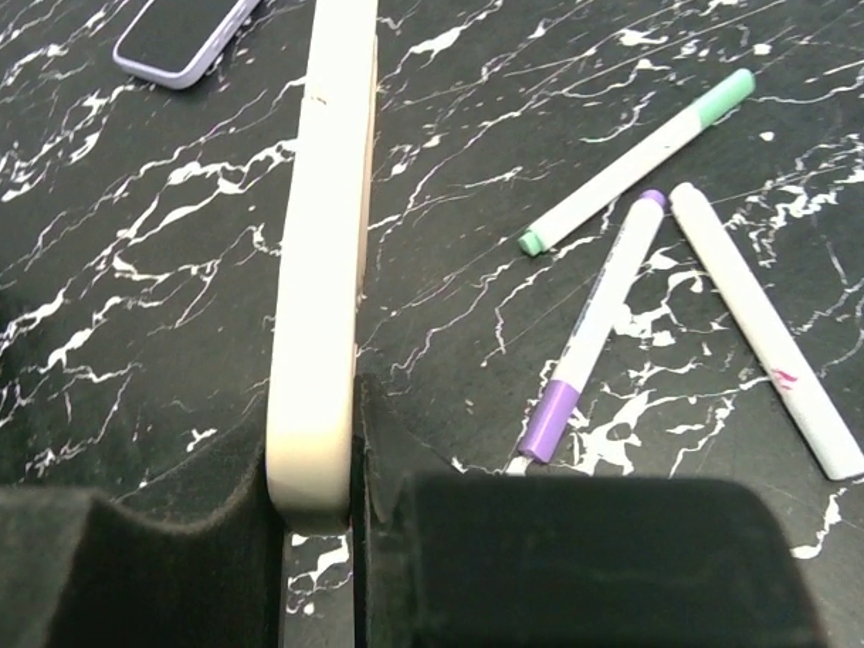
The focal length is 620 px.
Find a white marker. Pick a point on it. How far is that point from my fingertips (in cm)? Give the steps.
Where the fingertips would meet: pixel (324, 387), depth ≈ 14.9 cm
White marker: pixel (769, 329), depth ≈ 22.1 cm
Ahead = object depth - fingertip depth = 22.1 - 14.9 = 7.2 cm
Right of the fingertips ≈ 15.7 cm
Down from the fingertips ≈ -1.2 cm
Total distance = √(ahead² + right² + down²) = √(7.2² + 15.7² + (-1.2)²) = 17.3 cm
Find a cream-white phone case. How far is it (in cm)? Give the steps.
Pixel: (329, 209)
Opposite edges: (281, 244), (363, 250)
Size in pixels = √((363 - 281)² + (250 - 244)²) = 82 px
Physical size ≈ 1.3 cm
Depth = focal length · physical size / size in pixels = 620 · 1.3 / 82 = 9.8 cm
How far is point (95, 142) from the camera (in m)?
0.395
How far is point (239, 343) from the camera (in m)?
0.299
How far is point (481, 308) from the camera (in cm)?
26.7
